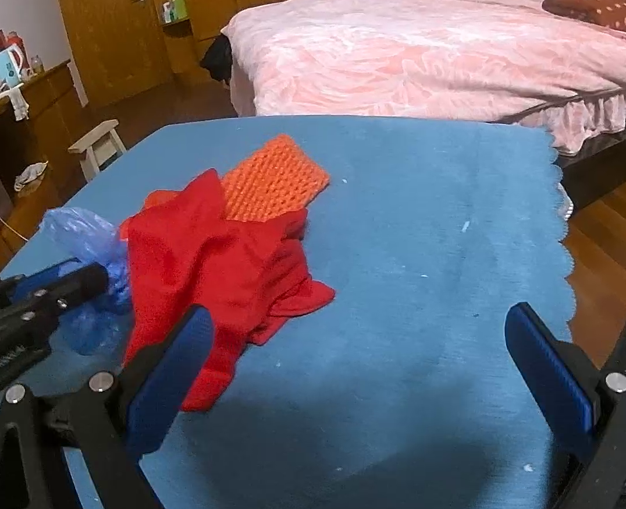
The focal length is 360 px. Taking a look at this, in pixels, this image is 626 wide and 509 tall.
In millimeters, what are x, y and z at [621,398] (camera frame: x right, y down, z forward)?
(64, 35, 51)

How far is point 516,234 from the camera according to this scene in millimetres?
238

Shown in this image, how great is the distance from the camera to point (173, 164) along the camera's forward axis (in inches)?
17.18

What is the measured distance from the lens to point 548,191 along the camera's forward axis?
265 millimetres

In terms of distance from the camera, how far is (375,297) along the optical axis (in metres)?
0.228

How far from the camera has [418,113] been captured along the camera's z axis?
1.778ft

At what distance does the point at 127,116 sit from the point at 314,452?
312.8cm

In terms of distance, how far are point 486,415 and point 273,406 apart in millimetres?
113

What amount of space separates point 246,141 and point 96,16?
3.555 meters

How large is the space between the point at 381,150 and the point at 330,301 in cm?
19.7

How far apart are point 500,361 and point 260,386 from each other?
0.137m

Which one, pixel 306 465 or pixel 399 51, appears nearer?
pixel 306 465

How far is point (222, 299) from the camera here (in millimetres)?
197

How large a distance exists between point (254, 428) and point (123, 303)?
3.94 inches

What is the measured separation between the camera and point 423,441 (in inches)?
6.09

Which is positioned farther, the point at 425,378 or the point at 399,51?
the point at 399,51

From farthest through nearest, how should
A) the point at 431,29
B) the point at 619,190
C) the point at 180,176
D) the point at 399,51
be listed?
1. the point at 619,190
2. the point at 431,29
3. the point at 399,51
4. the point at 180,176

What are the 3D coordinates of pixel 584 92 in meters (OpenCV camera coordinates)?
(0.641, -0.371, 0.601)

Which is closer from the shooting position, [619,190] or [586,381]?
[586,381]

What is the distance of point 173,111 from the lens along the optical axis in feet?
7.666

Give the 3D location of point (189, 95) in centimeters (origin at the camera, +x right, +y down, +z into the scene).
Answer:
(-104.3, -125.2, 258.7)

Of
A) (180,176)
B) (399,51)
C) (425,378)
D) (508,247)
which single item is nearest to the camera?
(425,378)

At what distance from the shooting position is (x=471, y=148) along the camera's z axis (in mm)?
330
